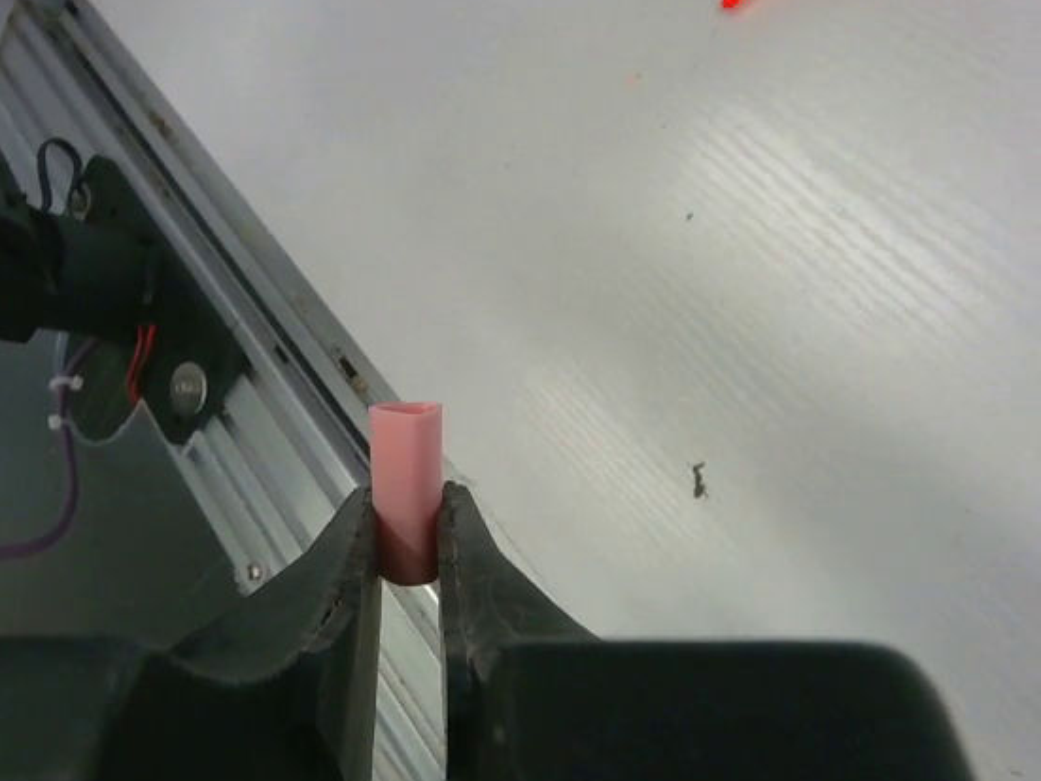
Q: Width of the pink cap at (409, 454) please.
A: 1.2 centimetres
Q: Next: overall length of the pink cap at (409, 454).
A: 3.1 centimetres
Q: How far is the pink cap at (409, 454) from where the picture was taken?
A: 12.7 centimetres
